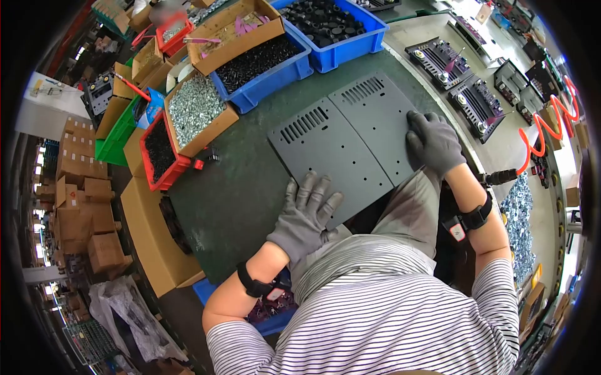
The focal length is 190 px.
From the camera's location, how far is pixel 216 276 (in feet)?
1.30

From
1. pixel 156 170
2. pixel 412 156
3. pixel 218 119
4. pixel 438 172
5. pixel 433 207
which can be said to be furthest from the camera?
pixel 433 207

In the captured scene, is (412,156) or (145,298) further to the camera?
(145,298)

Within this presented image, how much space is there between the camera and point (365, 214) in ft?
1.95

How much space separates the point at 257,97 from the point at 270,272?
0.36 meters

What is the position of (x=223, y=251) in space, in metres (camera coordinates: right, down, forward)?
(-0.179, 0.132, 0.399)

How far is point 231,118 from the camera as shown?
39.2cm

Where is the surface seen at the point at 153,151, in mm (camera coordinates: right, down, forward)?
(-425, -121, 422)

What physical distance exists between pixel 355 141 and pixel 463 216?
0.26m

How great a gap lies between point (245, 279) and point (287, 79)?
0.41m

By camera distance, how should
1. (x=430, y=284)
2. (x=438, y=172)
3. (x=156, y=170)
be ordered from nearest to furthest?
(x=430, y=284) < (x=438, y=172) < (x=156, y=170)

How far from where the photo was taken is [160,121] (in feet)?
1.34

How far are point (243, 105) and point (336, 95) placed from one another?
0.664 ft

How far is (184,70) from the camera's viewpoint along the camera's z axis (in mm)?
432

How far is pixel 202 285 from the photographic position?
631mm

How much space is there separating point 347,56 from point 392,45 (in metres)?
0.16

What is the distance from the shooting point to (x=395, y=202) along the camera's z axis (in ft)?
1.71

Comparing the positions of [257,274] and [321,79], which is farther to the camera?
[321,79]

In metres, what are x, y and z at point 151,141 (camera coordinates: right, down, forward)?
(-0.440, -0.153, 0.421)

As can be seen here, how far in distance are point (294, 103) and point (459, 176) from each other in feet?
1.16

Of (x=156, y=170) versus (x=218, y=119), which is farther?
(x=156, y=170)

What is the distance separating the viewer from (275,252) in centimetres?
31.2

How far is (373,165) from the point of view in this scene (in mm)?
341
